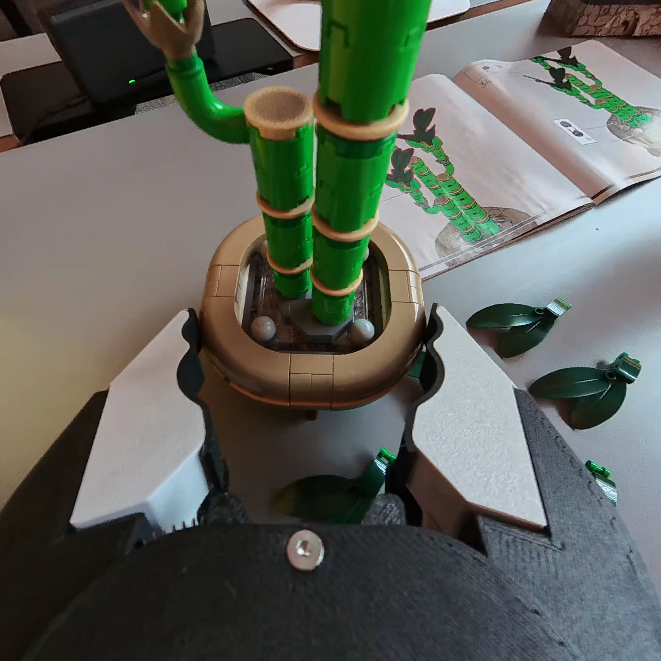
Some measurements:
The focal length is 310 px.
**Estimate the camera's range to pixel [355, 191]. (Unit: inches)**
2.7 inches or so.

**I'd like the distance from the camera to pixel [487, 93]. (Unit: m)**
Looks like 0.286 meters.

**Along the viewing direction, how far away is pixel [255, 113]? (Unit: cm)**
Maybe 6.9 centimeters.

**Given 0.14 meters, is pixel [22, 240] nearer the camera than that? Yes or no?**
no

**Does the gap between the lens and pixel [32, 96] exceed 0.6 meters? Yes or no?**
no

